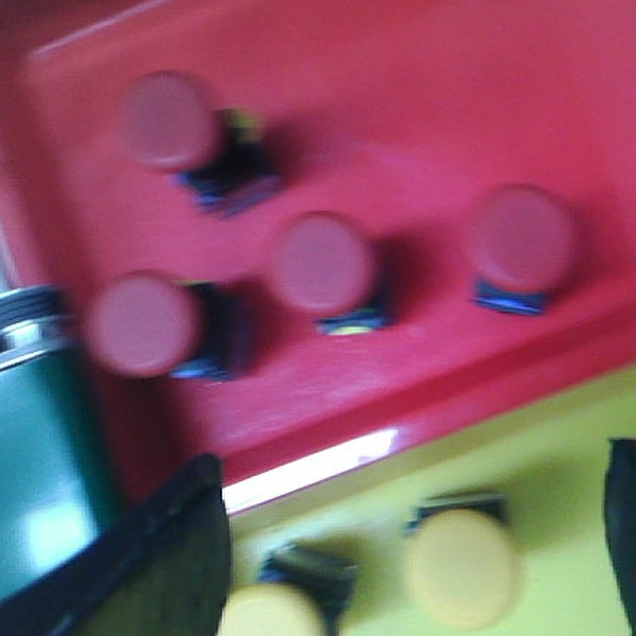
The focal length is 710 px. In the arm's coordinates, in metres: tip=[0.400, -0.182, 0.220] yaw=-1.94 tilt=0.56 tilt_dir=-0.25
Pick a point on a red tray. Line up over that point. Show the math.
Red tray: at (626, 95)
Where the gripper would land: (460, 468)
Error right in the picture ~ 0.081 m
Error up in the picture ~ 0.163 m
Picture right, in the arm's axes = (cos(yaw), sin(yaw)) = (cos(-1.94), sin(-1.94)) = (-0.361, -0.933)
Picture up, in the arm's axes = (-sin(yaw), cos(yaw)) = (0.933, -0.361)
Move = error right * picture right + error up * picture up = 0.081 * (-0.361, -0.933) + 0.163 * (0.933, -0.361) = (0.123, -0.134) m
Target = tip + move = (0.400, -0.182) + (0.123, -0.134) = (0.523, -0.316) m
Length of the move = sqrt(0.123**2 + (-0.134)**2) = 0.182 m
Lined up already (within 0.02 m)? 0.182 >= 0.02, so no
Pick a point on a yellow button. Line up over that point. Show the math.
Yellow button: at (460, 560)
Where the gripper would land: (460, 468)
Error right in the picture ~ 0.001 m
Error up in the picture ~ -0.027 m
Picture right, in the arm's axes = (cos(yaw), sin(yaw)) = (cos(-1.94), sin(-1.94)) = (-0.361, -0.933)
Picture up, in the arm's axes = (-sin(yaw), cos(yaw)) = (0.933, -0.361)
Move = error right * picture right + error up * picture up = 0.001 * (-0.361, -0.933) + (-0.027) * (0.933, -0.361) = (-0.026, 0.009) m
Target = tip + move = (0.400, -0.182) + (-0.026, 0.009) = (0.374, -0.173) m
Length of the move = sqrt((-0.026)**2 + 0.009**2) = 0.028 m
Lined up already (within 0.02 m)? 0.028 >= 0.02, so no
